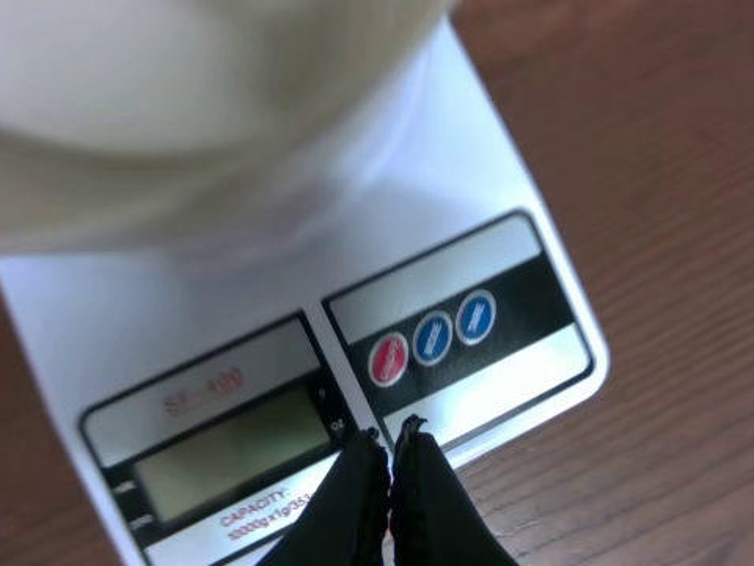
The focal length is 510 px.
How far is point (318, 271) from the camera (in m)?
0.146
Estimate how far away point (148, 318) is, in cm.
14.0
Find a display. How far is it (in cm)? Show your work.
Location: (267, 434)
Endpoints: (147, 493), (316, 413)
Span in the image = √((316 - 147)² + (493 - 413)²) = 187 px
Actual span ≈ 5.0 cm
Depth = focal length × actual span / span in the image = 510 × 5.0 / 187 = 13.6 cm
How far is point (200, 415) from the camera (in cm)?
14.0
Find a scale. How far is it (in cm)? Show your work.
Location: (219, 371)
Endpoints: (65, 446), (539, 199)
Span in the image = √((539 - 65)² + (446 - 199)²) = 534 px
Actual span ≈ 15.0 cm
Depth = focal length × actual span / span in the image = 510 × 15.0 / 534 = 14.3 cm
